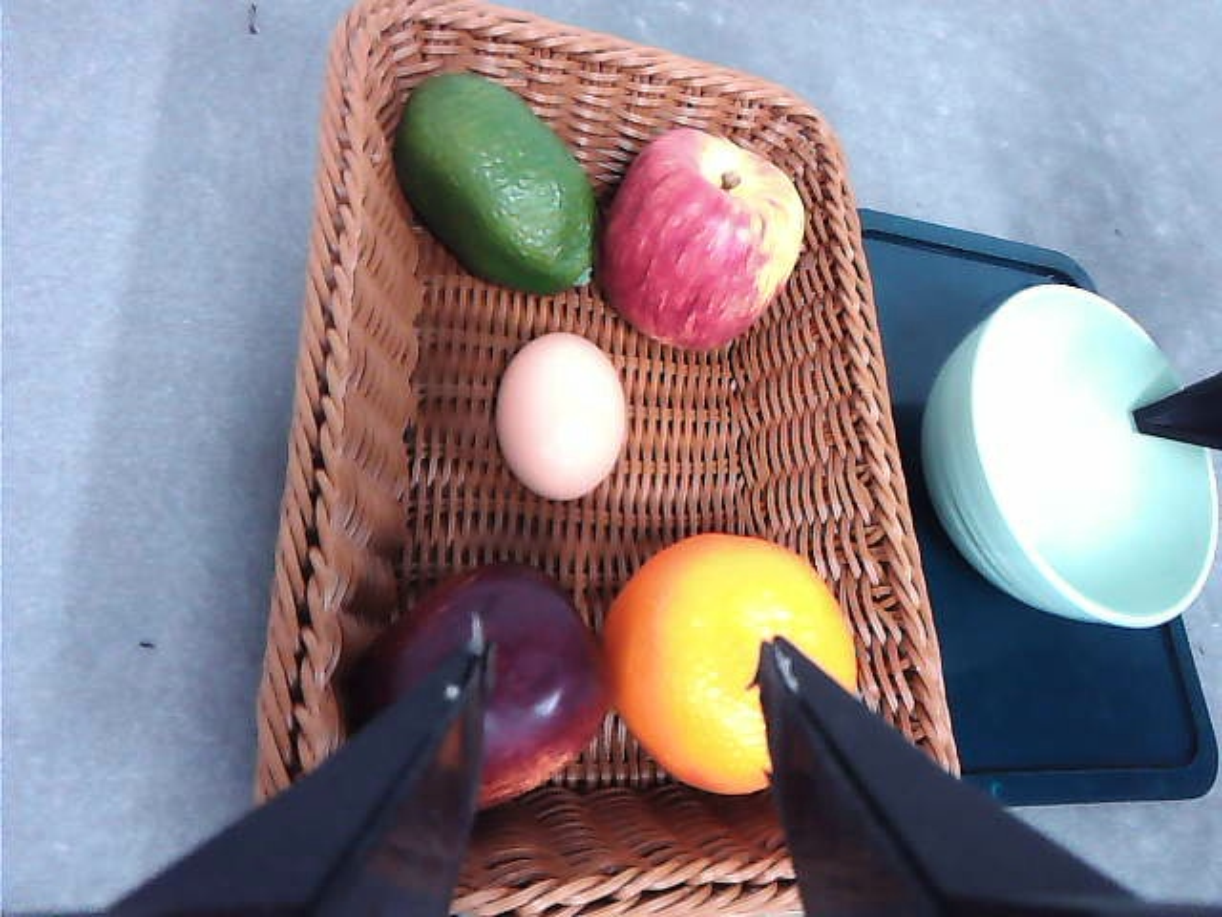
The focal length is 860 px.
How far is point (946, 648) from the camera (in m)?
0.355
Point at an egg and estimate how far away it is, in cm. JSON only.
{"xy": [562, 409], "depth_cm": 28.0}
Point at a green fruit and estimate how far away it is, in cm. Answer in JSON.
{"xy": [489, 180], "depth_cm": 29.0}
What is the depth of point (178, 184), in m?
0.316
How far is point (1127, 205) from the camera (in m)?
0.521
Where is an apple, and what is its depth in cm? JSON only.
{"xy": [701, 237], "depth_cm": 29.1}
